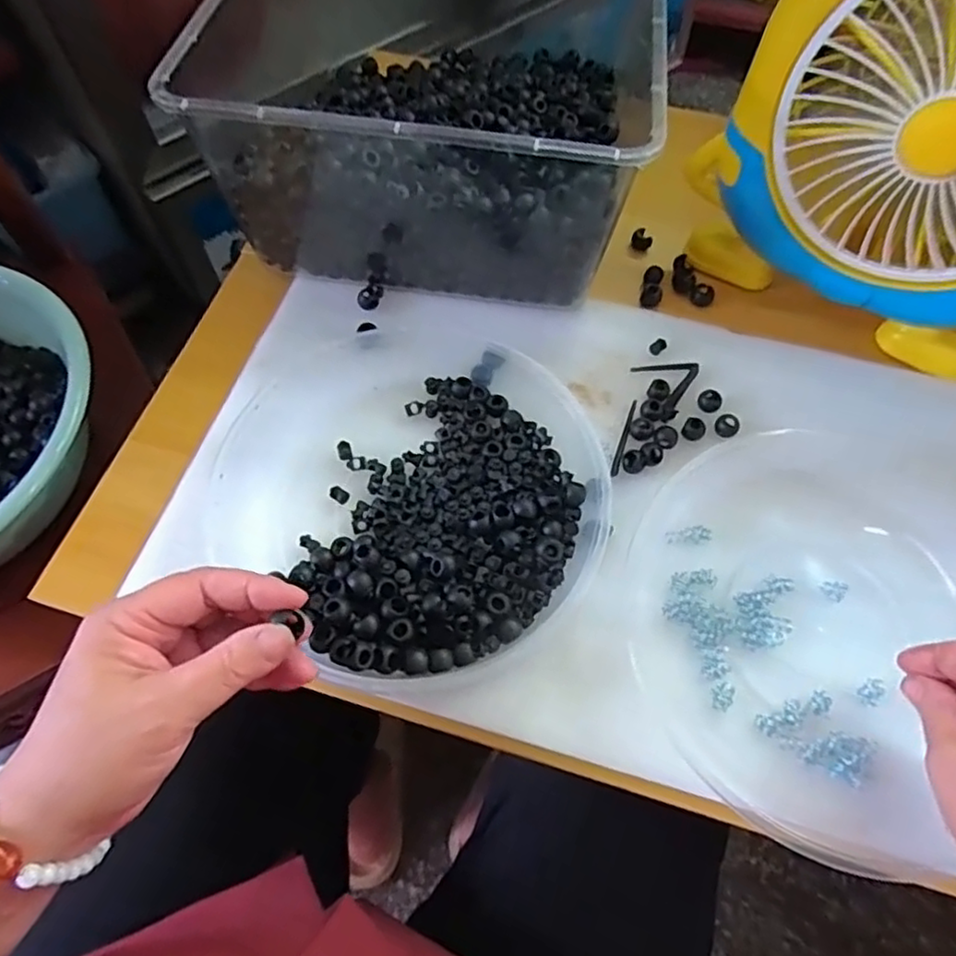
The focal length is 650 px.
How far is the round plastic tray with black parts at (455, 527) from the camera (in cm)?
39.5
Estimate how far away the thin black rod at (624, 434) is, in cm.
42.5
